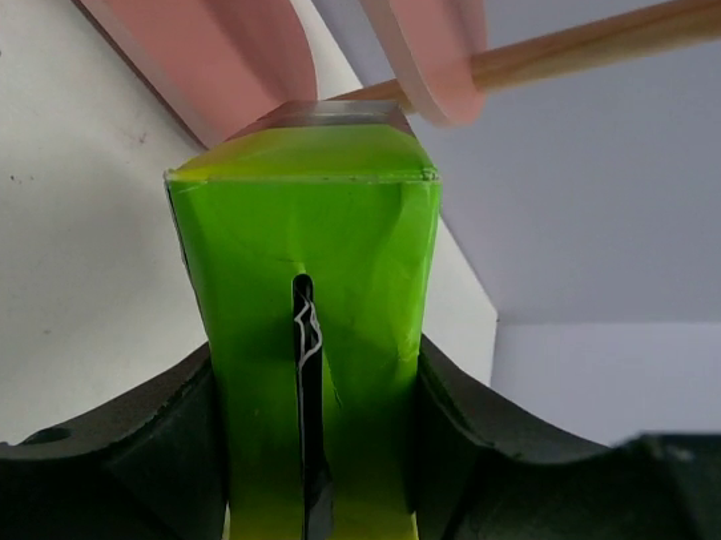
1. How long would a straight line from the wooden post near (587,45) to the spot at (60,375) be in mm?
391 millimetres.
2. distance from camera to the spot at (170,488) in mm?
81 millimetres.
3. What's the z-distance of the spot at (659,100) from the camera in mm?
572 millimetres.
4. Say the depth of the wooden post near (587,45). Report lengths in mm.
348 millimetres.
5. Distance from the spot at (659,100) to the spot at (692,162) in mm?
107 millimetres.
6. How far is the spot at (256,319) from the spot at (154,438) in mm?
36 millimetres.
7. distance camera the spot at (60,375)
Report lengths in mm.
301 millimetres.
